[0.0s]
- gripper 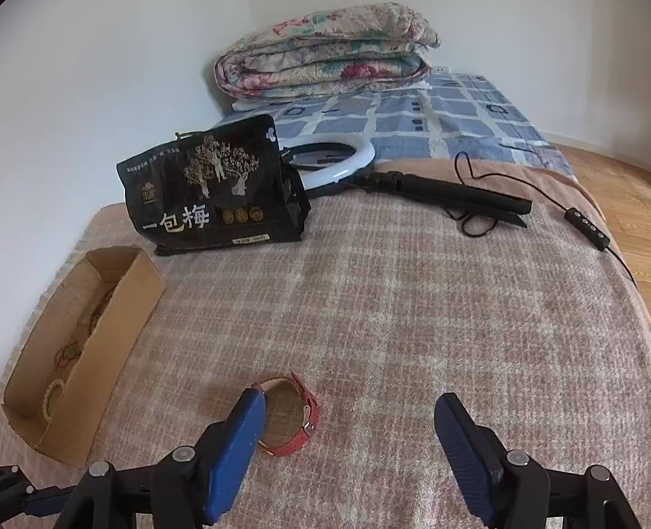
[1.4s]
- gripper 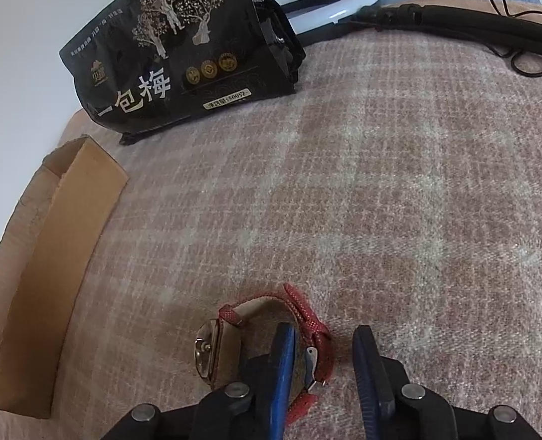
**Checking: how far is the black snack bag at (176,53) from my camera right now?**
Approx. 0.235m

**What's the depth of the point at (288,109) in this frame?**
Approx. 0.232m

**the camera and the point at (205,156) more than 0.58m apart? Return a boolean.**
False

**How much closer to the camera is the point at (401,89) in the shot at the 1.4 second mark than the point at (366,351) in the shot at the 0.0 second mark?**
0.045m

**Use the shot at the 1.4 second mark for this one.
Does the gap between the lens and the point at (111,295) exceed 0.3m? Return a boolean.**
False

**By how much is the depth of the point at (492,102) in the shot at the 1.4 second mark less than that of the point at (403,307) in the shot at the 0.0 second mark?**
0.109m

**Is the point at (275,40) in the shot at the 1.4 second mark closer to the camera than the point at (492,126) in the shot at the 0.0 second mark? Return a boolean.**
True

